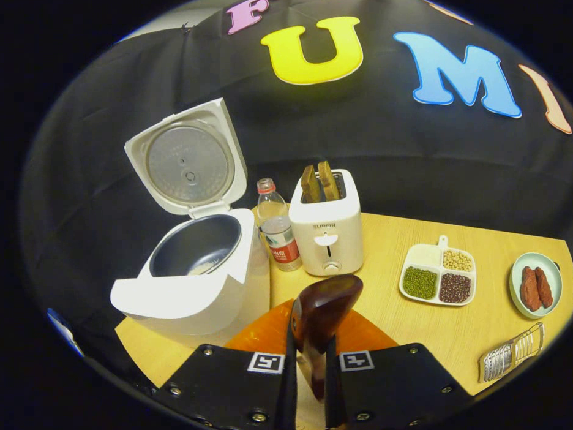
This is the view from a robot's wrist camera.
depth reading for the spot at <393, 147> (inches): 17.1
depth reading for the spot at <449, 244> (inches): 12.7
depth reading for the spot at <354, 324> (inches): 3.7
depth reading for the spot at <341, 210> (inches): 11.5
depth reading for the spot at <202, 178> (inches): 13.9
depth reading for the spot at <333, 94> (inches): 17.0
